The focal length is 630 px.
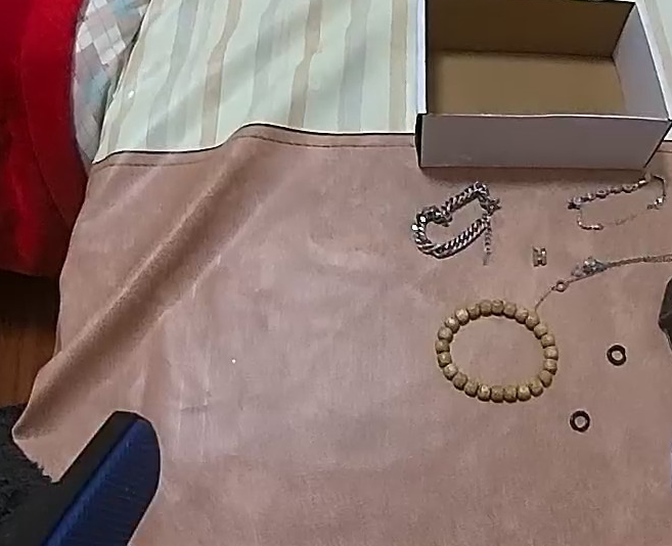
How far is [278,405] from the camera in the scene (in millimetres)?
410

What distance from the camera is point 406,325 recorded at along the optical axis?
42.1cm

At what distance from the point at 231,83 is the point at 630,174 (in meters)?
0.331

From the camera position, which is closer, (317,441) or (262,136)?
(317,441)

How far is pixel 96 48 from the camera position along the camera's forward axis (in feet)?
1.683

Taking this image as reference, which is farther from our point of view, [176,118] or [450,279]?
[176,118]

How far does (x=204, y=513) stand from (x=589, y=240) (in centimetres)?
32.9

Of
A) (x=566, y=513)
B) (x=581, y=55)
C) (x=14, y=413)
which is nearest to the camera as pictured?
(x=566, y=513)

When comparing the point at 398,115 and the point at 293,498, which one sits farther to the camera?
the point at 398,115

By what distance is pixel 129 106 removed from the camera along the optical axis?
1.667 feet

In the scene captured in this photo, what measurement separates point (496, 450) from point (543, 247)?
0.148 meters

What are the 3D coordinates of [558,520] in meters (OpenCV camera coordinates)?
(0.138, 0.162, 0.363)

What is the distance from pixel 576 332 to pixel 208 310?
10.06 inches

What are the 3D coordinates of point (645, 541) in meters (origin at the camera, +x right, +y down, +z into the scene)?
(0.196, 0.180, 0.348)

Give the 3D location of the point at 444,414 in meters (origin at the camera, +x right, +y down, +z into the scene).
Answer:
(0.069, 0.092, 0.396)

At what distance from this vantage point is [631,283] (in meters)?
0.413

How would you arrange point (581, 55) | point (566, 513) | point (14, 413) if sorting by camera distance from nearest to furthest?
point (566, 513) < point (14, 413) < point (581, 55)

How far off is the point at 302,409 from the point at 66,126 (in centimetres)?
33.2

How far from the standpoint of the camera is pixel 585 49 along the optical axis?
478 mm

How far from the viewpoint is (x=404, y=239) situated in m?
0.443

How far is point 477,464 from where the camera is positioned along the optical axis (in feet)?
1.255

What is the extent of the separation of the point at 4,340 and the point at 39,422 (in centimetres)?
60.7

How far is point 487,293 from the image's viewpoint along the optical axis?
422mm
